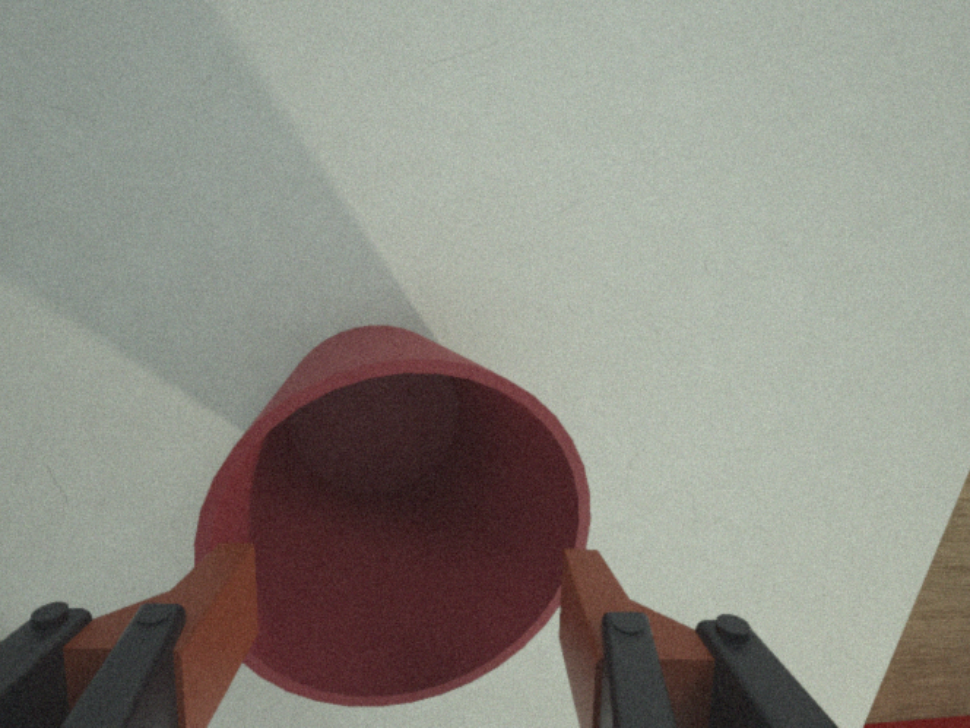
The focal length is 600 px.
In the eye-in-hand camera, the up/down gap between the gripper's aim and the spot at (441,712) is 12.8 cm down.
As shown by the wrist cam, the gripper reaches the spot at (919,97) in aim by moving up.
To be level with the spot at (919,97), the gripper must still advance 12.7 cm.
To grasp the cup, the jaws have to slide left.
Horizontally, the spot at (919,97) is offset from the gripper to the right.
